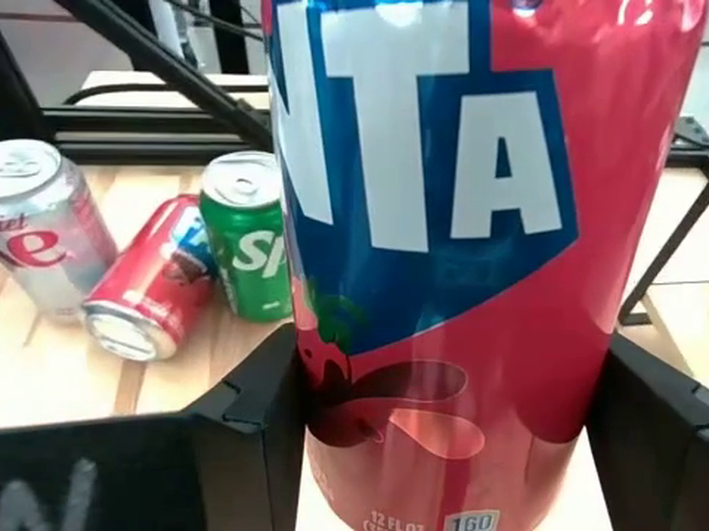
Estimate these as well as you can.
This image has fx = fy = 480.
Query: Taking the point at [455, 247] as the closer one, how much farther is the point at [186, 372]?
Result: 28.5 centimeters.
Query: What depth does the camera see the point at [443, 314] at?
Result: 6.8 centimeters.
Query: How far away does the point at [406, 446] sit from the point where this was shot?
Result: 8.0 centimeters.
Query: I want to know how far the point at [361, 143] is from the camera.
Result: 6.3 centimeters.
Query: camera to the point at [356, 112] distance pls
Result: 6.1 centimeters.
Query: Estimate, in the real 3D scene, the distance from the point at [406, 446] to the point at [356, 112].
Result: 5.4 centimeters.
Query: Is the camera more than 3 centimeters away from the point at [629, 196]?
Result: Yep.
